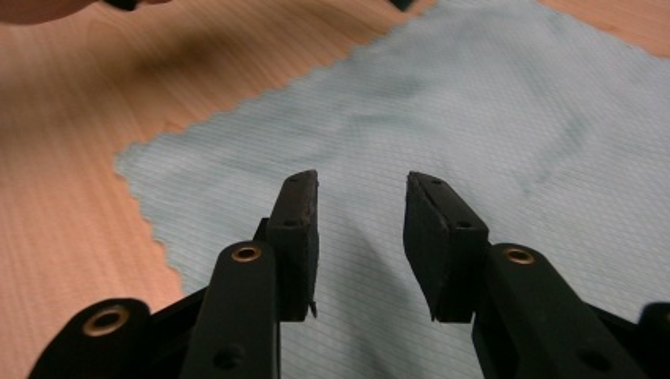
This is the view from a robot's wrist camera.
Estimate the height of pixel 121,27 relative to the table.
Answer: 0.0 cm.
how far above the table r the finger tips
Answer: 2.2 cm.
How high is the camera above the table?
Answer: 12.1 cm.
